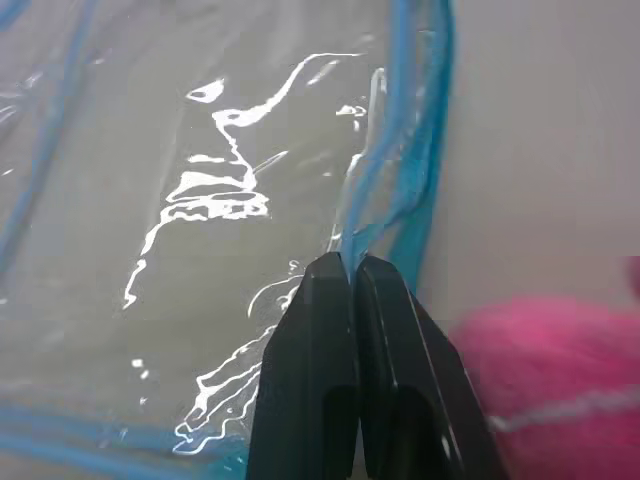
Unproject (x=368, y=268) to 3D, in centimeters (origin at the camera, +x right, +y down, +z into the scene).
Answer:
(1.0, 0.5, 7.9)

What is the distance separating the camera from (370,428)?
0.209 feet

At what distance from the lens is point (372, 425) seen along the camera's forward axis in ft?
0.207

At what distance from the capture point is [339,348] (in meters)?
0.062

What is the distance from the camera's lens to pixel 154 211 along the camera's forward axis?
14.4cm

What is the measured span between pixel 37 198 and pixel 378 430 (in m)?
0.170

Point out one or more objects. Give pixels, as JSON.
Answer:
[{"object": "pouch", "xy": [199, 199]}]

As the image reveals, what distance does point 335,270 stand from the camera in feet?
0.253

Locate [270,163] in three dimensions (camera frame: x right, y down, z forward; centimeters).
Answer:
(-1.7, -2.6, 13.3)

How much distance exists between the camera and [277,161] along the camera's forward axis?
0.132 meters

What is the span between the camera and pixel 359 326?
0.073 m

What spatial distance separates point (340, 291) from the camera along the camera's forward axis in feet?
0.235
